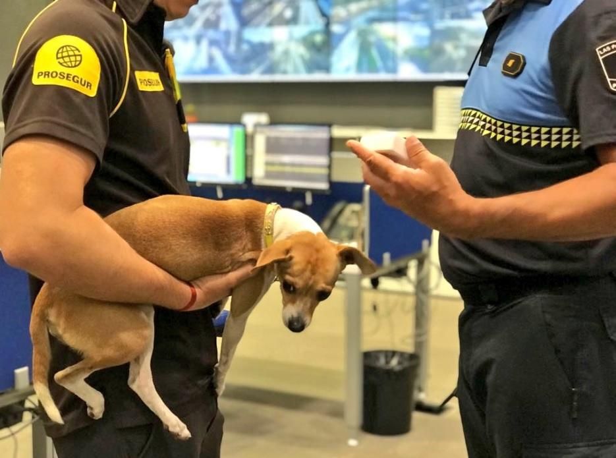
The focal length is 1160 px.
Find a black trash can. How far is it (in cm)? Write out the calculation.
Pixel: (389, 391)
Endpoints: (385, 435), (392, 350)
Size in pixels = sqrt((392 - 385)**2 + (435 - 350)**2) = 85 px
Actual size ~ 33.3 cm
Depth = focal length * actual size / size in pixels = 1160 * 33.3 / 85 = 454.4 cm
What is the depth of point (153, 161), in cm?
221.2
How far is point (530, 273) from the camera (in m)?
2.266
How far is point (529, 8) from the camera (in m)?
2.254
